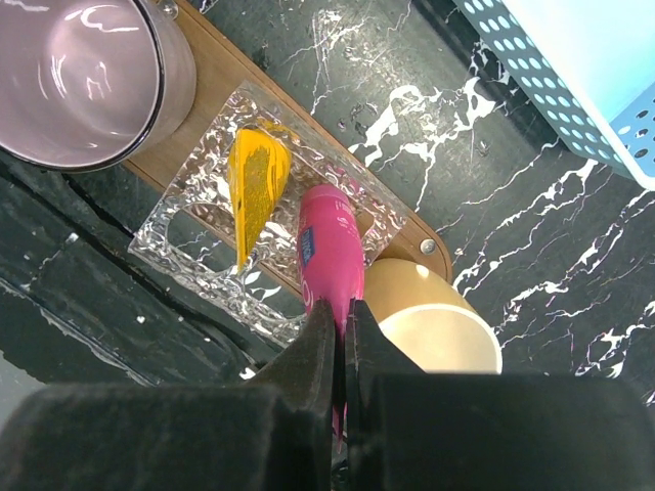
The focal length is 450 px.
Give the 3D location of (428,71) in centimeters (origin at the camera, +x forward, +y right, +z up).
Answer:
(29.8, 6.9, 11.8)

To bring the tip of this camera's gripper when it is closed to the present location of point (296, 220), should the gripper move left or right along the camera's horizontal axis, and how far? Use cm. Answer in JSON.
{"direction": "left", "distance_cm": 2.0}

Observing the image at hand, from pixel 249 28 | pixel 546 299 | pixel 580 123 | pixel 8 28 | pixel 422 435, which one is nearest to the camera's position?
pixel 422 435

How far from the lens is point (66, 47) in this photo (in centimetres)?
24.9

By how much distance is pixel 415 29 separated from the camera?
0.29 metres

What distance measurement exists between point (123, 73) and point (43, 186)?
113mm

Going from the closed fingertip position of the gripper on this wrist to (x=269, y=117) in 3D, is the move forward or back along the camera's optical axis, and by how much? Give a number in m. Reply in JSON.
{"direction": "forward", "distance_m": 0.051}

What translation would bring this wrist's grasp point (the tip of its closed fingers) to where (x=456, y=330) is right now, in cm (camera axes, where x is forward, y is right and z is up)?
(6.9, 5.9, -2.2)

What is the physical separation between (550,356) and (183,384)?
0.32 meters

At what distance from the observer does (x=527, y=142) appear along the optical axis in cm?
31.7

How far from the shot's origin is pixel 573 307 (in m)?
0.36

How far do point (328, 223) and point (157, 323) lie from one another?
0.740 ft

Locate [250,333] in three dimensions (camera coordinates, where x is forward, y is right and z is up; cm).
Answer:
(36.0, -6.2, -7.1)

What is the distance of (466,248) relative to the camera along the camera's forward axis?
1.121 feet

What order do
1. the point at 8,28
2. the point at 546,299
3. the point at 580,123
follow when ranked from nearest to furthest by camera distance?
the point at 8,28 → the point at 580,123 → the point at 546,299

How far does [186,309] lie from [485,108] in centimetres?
26.9

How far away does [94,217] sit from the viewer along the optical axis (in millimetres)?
322

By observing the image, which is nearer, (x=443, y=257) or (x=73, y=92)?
(x=73, y=92)

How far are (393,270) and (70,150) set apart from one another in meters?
0.18

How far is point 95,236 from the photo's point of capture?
0.33 m

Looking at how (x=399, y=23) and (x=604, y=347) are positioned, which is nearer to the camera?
(x=399, y=23)

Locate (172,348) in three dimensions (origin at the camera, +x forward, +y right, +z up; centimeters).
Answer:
(36.0, -12.4, -8.2)

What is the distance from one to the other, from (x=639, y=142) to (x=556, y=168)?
0.06m

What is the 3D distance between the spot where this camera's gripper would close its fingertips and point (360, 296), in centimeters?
0.8

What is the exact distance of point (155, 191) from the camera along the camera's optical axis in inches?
12.43

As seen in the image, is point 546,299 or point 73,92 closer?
point 73,92

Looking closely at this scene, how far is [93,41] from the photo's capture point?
0.826ft
